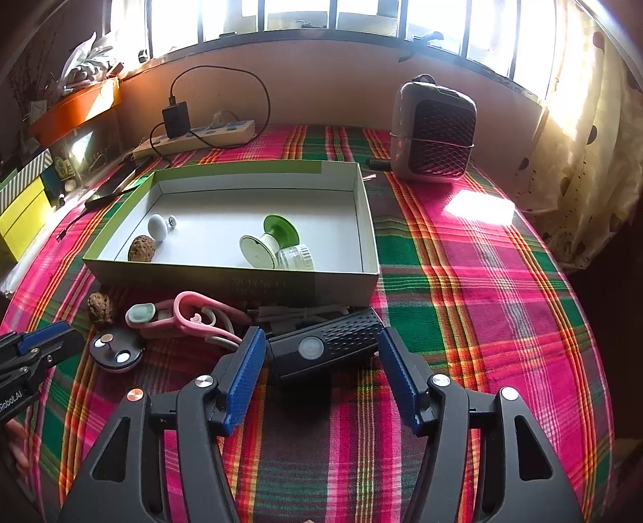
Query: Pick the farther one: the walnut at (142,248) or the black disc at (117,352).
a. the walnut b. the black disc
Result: a
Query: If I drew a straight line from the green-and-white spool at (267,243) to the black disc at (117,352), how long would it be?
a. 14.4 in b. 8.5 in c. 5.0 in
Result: c
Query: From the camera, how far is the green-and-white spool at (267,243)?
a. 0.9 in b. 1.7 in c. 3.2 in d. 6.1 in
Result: d
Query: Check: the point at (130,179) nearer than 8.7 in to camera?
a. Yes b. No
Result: b
